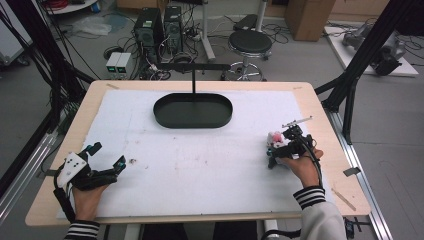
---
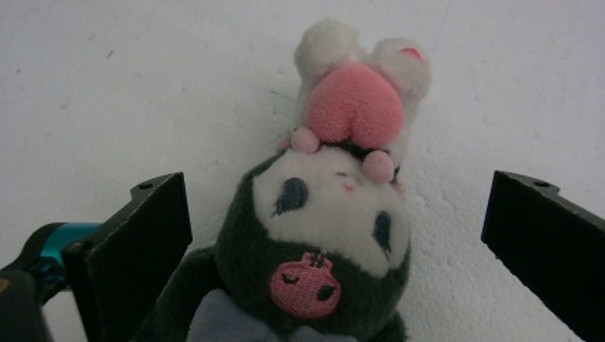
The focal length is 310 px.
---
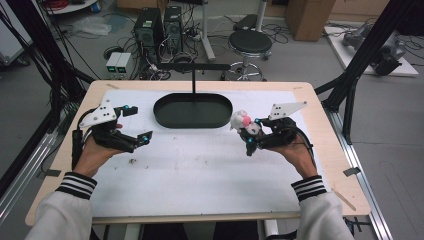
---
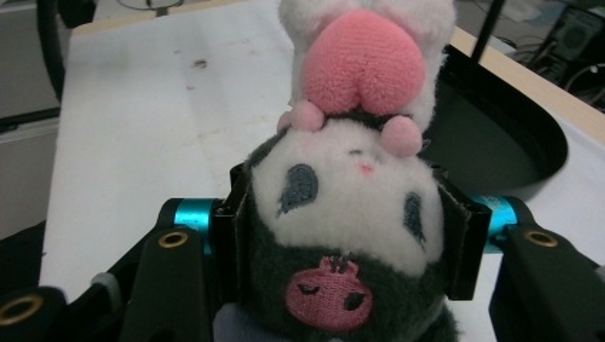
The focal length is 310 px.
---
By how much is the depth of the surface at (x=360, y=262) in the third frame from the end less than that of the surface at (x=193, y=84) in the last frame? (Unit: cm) 30.5
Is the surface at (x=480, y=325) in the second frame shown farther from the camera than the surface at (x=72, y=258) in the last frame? no
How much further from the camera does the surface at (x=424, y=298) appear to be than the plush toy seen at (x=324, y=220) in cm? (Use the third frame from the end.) 4.6
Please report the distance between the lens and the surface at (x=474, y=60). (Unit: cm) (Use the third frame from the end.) 15.4
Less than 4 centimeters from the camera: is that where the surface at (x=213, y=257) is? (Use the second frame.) no
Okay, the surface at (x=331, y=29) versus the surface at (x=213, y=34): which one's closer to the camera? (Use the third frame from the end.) surface at (x=331, y=29)
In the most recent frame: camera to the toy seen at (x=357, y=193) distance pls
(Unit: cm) 5.8
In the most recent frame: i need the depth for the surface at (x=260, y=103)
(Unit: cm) 35.8
